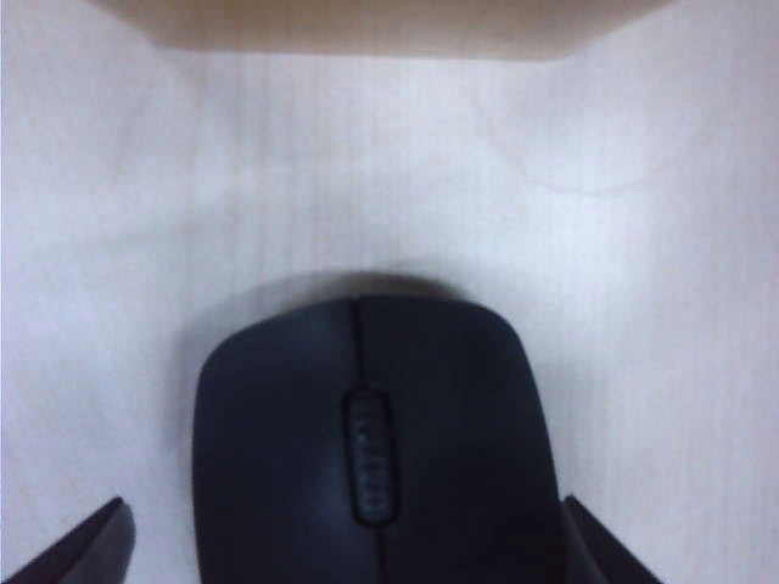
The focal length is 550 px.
**Question:** Need to align with the black mouse located at (x=356, y=489): what's my horizontal and vertical correction?
**Answer:** Right: 0.3 cm, then up: 0.9 cm

